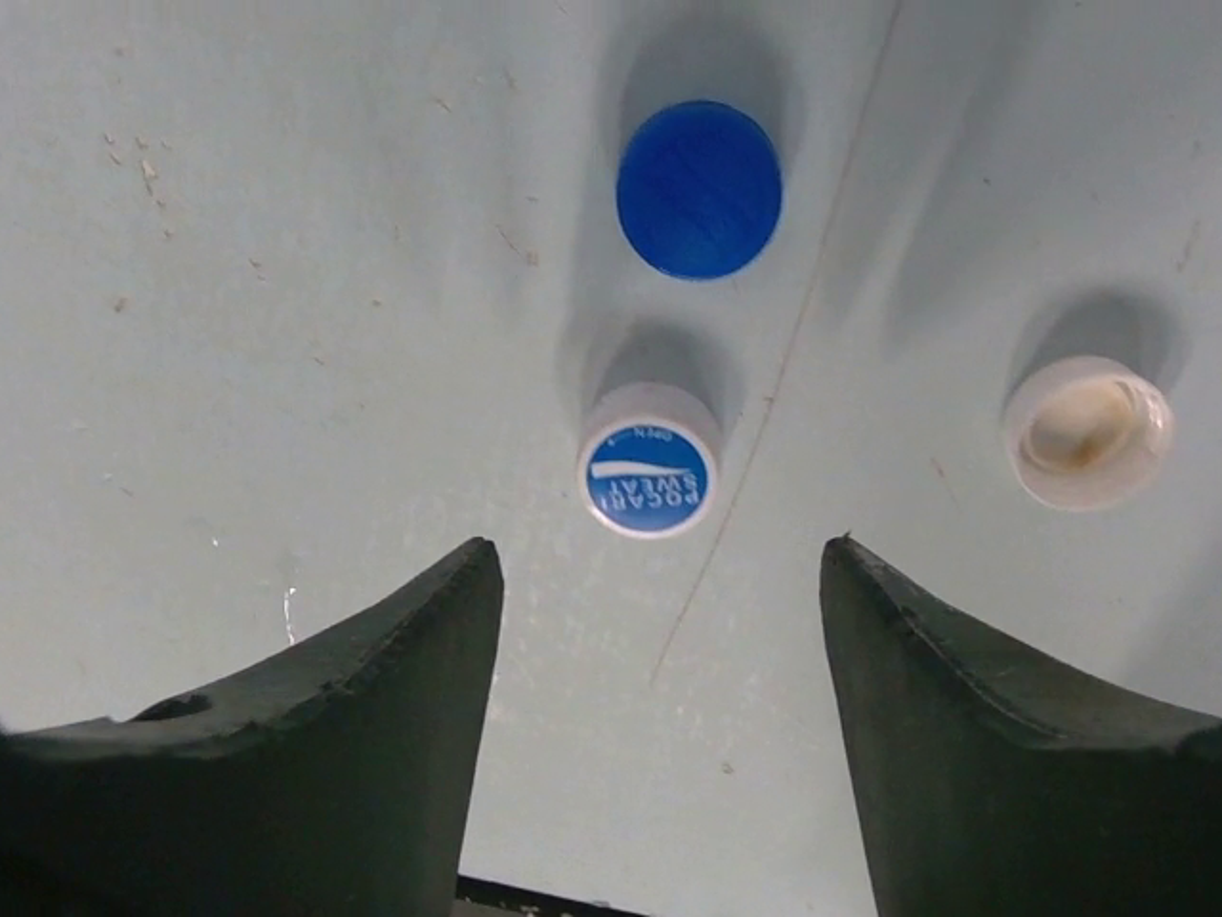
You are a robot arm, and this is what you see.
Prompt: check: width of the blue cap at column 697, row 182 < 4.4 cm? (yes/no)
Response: yes

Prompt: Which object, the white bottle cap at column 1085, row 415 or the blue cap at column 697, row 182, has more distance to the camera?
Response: the white bottle cap

